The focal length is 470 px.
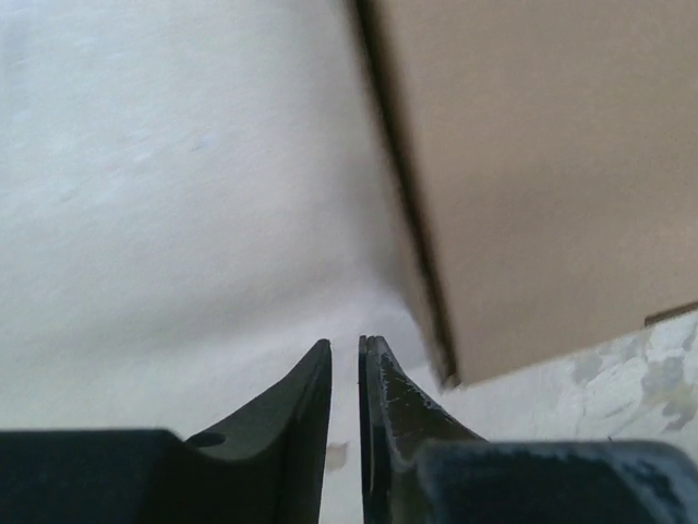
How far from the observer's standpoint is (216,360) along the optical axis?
187mm

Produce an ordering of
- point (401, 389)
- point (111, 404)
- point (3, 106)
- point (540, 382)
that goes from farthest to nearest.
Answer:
point (540, 382) > point (111, 404) > point (3, 106) > point (401, 389)

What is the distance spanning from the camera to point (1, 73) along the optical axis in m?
0.15

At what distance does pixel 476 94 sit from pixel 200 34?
0.315 feet

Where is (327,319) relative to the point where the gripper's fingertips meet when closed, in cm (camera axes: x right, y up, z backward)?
(-0.9, 0.3, -4.1)

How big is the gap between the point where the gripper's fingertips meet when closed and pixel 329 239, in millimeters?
48

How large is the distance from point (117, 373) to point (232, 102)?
111 mm

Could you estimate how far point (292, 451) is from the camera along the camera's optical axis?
0.239 ft

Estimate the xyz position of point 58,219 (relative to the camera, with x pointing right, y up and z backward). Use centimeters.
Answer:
(-9.9, 1.4, -16.5)

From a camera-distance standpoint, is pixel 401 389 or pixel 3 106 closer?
pixel 401 389

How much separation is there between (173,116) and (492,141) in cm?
10.7

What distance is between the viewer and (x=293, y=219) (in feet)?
0.58

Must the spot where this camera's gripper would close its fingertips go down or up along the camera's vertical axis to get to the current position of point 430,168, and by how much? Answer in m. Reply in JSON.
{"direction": "up", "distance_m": 0.049}

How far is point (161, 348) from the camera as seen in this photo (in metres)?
0.18

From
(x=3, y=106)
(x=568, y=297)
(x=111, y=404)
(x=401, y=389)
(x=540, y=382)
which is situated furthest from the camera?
(x=540, y=382)

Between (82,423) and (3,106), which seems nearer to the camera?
(3,106)

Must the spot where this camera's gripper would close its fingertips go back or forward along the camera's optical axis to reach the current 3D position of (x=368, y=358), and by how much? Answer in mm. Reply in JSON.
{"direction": "back", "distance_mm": 18}

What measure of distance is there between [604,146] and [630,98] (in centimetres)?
1.4

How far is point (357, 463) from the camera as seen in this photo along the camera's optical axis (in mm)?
211

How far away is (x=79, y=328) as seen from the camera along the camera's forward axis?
17.6 cm

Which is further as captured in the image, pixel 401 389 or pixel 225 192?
pixel 225 192

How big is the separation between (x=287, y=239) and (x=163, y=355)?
0.216 ft

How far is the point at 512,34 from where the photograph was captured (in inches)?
4.34

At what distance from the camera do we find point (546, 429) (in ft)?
0.73

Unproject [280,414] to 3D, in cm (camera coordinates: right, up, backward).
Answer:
(-1.3, -2.9, -8.8)

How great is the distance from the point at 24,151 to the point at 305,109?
92 mm

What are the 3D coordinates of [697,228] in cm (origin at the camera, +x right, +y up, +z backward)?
(10.3, 1.0, -13.1)
